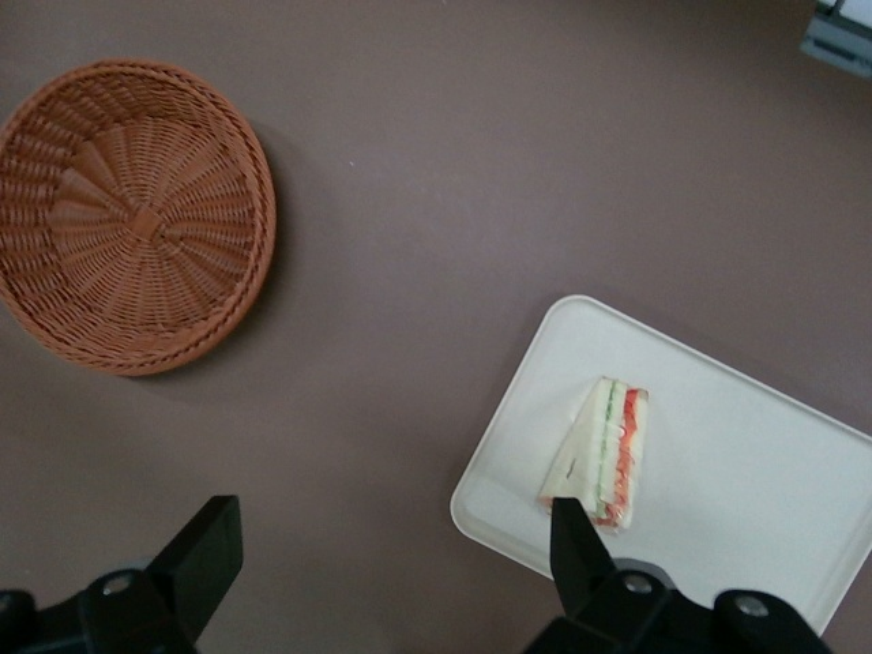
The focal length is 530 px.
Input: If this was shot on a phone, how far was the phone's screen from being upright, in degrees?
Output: 85
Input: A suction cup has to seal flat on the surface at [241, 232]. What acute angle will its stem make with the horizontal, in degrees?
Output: 82
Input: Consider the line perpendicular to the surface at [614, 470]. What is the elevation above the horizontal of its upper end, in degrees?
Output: 45
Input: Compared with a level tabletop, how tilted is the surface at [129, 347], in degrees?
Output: 50
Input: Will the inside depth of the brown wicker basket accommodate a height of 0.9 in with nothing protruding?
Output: Yes.
